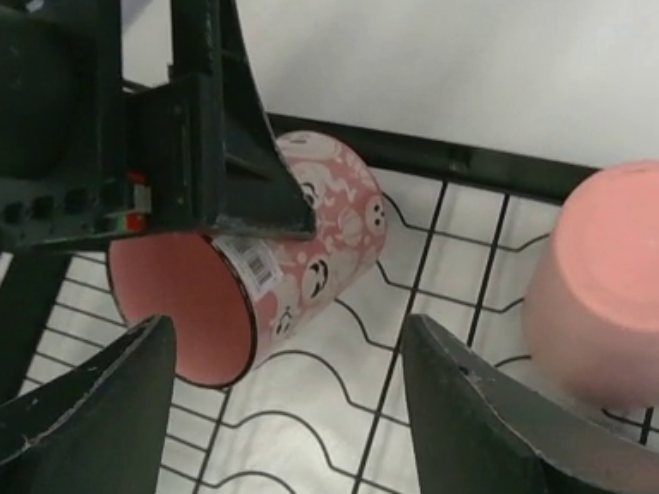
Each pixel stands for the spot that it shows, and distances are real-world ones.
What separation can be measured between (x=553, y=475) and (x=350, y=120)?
392mm

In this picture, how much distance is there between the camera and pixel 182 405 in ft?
1.311

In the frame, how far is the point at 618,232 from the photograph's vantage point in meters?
0.227

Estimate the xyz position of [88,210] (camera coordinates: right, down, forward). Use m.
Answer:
(-0.080, -0.012, 0.220)

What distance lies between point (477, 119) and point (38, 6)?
0.898ft

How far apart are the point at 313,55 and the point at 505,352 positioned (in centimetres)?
24.4

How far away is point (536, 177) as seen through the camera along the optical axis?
351 mm

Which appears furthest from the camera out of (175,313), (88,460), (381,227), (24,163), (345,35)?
(345,35)

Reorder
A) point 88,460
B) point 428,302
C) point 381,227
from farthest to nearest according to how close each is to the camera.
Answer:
point 428,302 > point 381,227 > point 88,460

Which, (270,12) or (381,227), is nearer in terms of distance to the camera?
(381,227)

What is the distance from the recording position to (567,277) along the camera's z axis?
23.0cm

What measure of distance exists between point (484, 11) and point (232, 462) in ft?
1.060

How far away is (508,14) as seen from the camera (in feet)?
1.425

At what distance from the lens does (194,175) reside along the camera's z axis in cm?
21.4

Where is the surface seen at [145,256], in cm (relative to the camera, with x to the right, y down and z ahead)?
(-7.6, 0.4, 27.5)

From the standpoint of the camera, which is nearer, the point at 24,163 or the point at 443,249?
the point at 24,163

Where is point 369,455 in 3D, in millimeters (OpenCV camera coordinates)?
(21, 110, 359)

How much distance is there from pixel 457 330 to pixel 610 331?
0.140 m

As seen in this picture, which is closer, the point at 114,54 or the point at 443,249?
the point at 114,54

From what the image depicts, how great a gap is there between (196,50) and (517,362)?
0.750 feet

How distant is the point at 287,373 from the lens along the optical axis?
1.267 ft

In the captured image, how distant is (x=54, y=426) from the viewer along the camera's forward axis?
0.084 metres

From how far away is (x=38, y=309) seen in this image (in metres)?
0.442
